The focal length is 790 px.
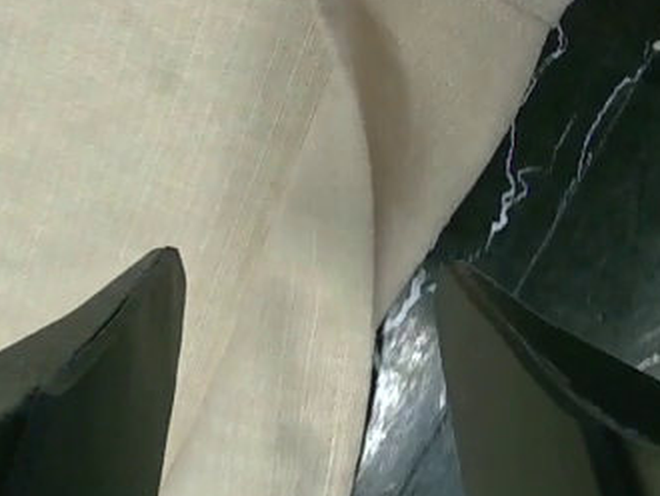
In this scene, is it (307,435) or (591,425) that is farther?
(307,435)

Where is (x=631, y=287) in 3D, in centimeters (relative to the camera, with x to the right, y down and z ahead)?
(7.0, 0.9, 18.4)

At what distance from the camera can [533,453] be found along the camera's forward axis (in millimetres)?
86

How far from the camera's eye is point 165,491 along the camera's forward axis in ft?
0.74

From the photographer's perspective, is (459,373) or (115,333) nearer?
(115,333)

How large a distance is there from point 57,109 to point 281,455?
0.11 meters

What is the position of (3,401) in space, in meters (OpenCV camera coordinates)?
(-0.034, 0.016, 0.082)

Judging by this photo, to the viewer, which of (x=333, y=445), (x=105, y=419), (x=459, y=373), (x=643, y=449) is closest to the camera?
(x=643, y=449)

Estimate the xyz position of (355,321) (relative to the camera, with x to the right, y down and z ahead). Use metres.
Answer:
(0.006, 0.018, 0.201)

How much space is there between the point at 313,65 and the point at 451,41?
0.03 metres

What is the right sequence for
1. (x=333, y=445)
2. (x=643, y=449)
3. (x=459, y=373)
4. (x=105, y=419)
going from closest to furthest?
(x=643, y=449), (x=105, y=419), (x=459, y=373), (x=333, y=445)

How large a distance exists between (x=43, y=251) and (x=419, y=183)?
105mm

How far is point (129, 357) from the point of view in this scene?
111mm

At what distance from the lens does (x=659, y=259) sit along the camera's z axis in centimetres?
18.1

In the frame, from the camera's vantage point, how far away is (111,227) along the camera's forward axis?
0.680ft

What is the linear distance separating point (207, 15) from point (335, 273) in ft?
0.23

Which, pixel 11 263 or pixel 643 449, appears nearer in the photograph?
pixel 643 449

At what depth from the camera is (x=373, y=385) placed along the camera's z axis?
205 millimetres

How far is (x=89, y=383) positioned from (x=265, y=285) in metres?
0.11

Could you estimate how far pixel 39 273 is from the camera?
21.6 cm

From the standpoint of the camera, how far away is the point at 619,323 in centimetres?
18.7

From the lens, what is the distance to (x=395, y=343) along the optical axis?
0.20 meters

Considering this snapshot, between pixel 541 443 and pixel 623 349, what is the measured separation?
116mm
